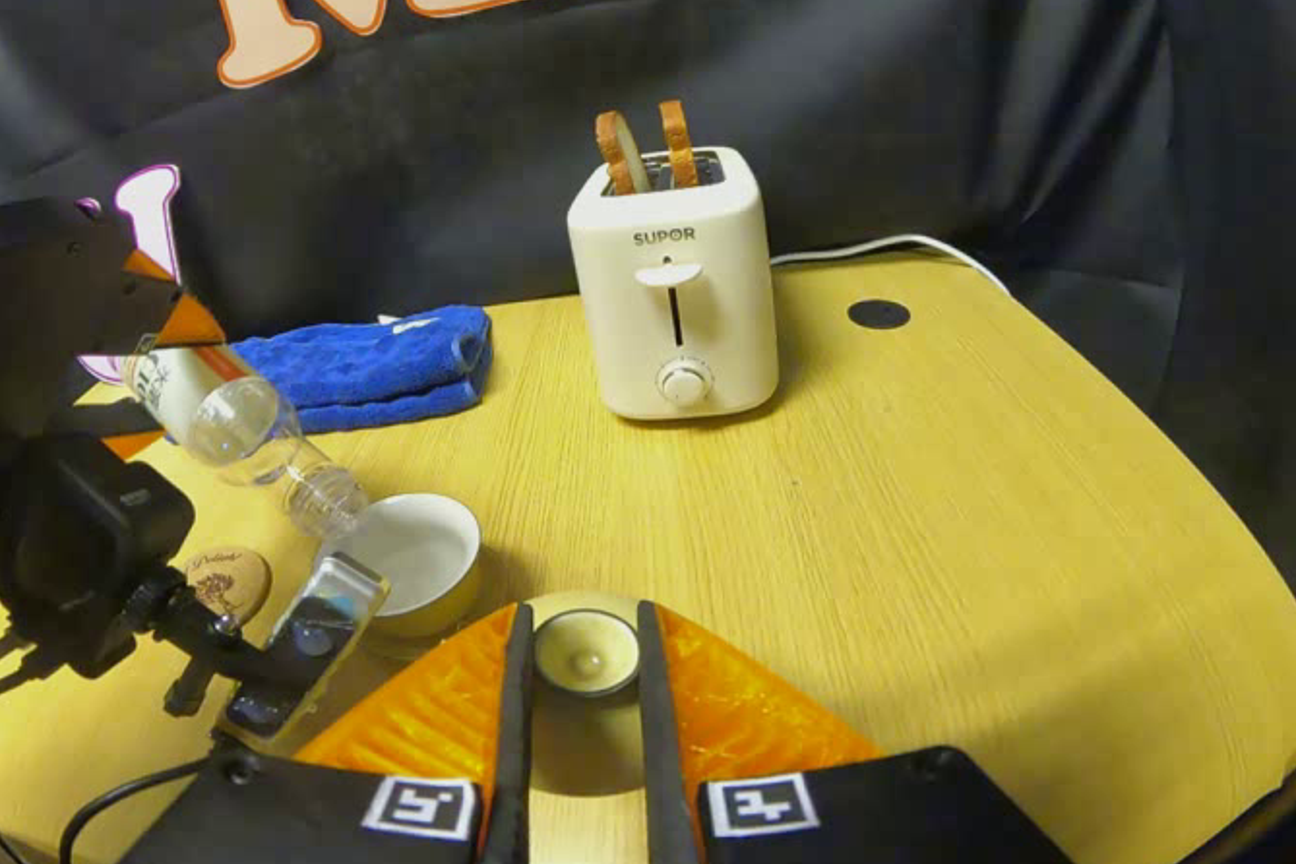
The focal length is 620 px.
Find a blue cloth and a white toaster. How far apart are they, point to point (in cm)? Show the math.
Blue cloth: at (365, 376), depth ≈ 50.5 cm
White toaster: at (675, 279), depth ≈ 34.4 cm
Offset in the image plane ≈ 24.7 cm
Depth offset = 50.5 − 34.4 = 16.1 cm
Total distance = √(offset in the image plane² + depth offset²) = √(24.7² + 16.1²) = 29.5 cm
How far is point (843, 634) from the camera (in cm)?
23.6
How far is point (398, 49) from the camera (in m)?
0.54
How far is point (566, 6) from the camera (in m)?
0.51
